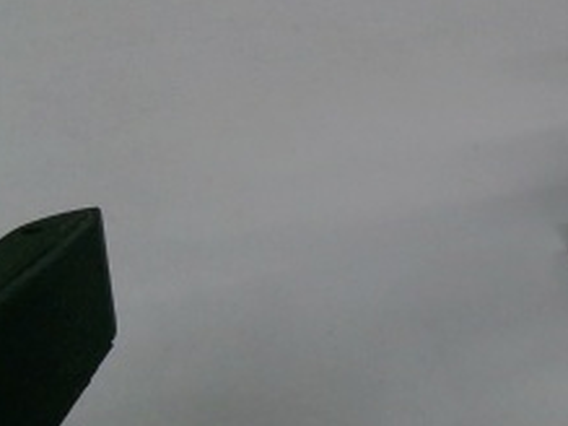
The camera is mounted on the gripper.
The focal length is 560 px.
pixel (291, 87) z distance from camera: 9.4 inches
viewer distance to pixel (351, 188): 8.1 inches
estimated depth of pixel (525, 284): 7.1 inches
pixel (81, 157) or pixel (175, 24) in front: Pixel (81, 157)
